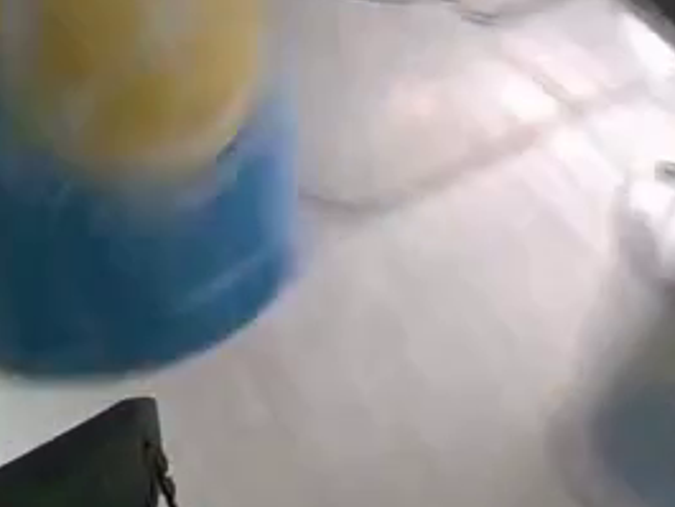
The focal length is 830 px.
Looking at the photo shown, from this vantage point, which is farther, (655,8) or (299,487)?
(655,8)

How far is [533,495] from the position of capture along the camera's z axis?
270 millimetres

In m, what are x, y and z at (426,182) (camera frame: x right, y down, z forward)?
(0.039, -0.031, 0.361)

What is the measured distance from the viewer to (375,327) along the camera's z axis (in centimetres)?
31.0

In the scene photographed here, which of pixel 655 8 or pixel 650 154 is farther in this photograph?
pixel 655 8

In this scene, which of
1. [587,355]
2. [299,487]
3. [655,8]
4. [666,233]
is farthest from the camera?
[655,8]

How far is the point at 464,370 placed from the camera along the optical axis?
0.30 metres

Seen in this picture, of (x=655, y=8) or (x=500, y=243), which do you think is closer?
(x=500, y=243)

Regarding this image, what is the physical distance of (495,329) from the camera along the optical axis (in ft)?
1.03

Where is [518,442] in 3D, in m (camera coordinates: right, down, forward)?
(0.063, 0.065, 0.283)

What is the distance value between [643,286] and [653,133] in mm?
96

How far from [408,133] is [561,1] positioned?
0.14m

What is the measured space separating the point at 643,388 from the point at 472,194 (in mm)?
151

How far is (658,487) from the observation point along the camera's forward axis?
0.789 feet

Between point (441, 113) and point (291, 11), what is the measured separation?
10.3 centimetres

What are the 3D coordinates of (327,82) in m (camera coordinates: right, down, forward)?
(-0.004, -0.081, 0.398)

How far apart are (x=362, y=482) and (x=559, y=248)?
0.440 feet

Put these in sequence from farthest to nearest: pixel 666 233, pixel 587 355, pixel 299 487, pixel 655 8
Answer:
pixel 655 8
pixel 666 233
pixel 587 355
pixel 299 487

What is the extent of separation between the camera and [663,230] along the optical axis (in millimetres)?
351

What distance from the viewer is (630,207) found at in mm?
359

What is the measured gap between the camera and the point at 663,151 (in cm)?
38.4

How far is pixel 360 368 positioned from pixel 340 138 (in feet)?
0.39

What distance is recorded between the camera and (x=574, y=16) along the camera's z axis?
0.45 meters
